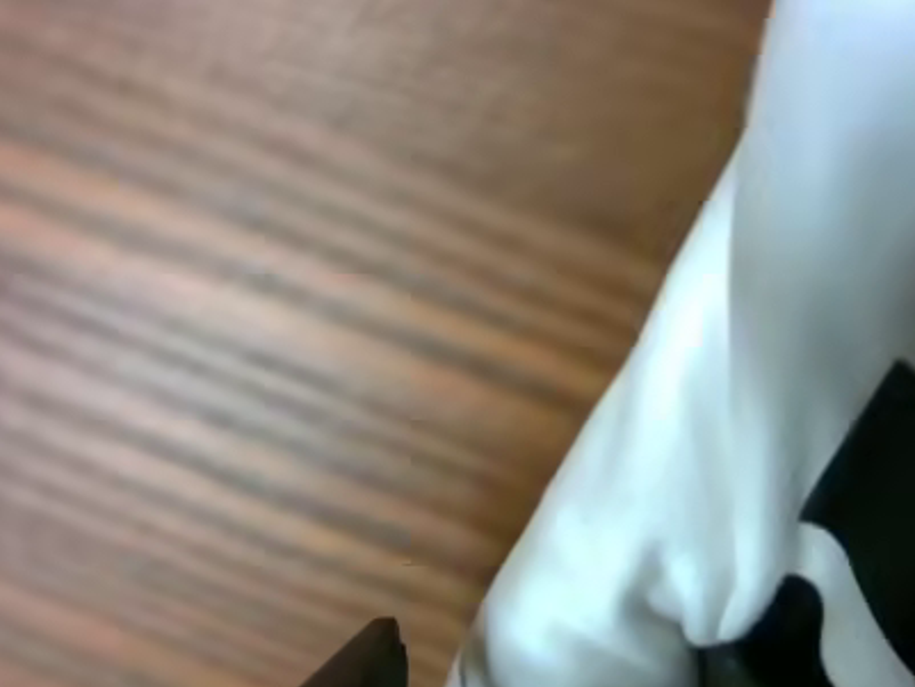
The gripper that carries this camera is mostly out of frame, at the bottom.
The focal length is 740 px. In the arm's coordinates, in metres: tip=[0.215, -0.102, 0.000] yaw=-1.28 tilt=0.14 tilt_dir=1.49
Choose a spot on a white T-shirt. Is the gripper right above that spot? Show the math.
White T-shirt: pixel (854, 211)
Spot straight below the gripper: (551, 656)
Gap right in the picture ≈ 0.030 m
Gap up in the picture ≈ 0.056 m
Picture right, in the arm's axes = (cos(yaw), sin(yaw)) = (cos(-1.28), sin(-1.28)) = (0.287, -0.958)
Picture up, in the arm's axes = (-sin(yaw), cos(yaw)) = (0.958, 0.287)
Move = gap right × picture right + gap up × picture up = 0.030 × (0.287, -0.958) + 0.056 × (0.958, 0.287) = (0.062, -0.013) m
New position = tip + move = (0.215, -0.102) + (0.062, -0.013) = (0.277, -0.115) m
Length of the move = √(0.062² + (-0.013)²) = 0.063 m
Lined up (within 0.02 m)? 0.063 ≥ 0.02, so no
